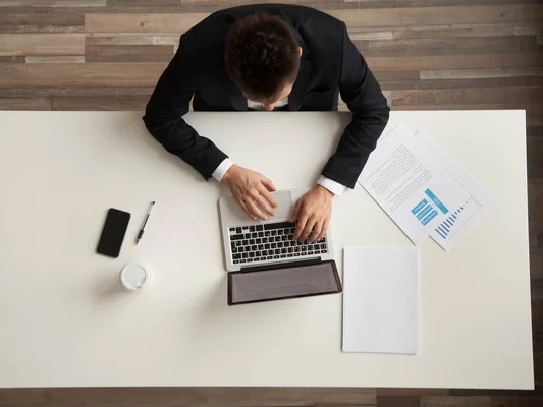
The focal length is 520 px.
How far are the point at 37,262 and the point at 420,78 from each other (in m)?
1.61

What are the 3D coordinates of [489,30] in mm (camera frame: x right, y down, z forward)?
(895, -713, 2152)

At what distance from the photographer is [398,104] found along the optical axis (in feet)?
6.99

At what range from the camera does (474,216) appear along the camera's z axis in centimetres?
134

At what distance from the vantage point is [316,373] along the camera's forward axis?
4.25 ft

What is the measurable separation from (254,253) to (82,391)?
1145mm

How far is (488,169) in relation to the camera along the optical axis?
4.44 feet

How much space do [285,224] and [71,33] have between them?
1415mm

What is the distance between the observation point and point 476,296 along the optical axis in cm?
132

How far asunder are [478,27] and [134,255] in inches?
66.6

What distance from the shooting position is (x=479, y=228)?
1.33 metres

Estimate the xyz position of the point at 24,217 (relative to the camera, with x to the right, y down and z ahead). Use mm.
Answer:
(-639, 36, 1327)

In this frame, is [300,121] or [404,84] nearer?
[300,121]

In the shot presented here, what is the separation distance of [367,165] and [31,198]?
879mm

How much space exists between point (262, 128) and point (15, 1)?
1457 mm

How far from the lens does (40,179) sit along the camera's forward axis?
134 cm

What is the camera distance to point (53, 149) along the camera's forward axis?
1340 mm

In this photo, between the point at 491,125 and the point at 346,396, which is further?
the point at 346,396

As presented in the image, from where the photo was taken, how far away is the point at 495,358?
1.30m

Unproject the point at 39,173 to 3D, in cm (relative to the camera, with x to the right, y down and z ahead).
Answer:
(-61, -8, 134)

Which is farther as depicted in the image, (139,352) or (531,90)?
(531,90)
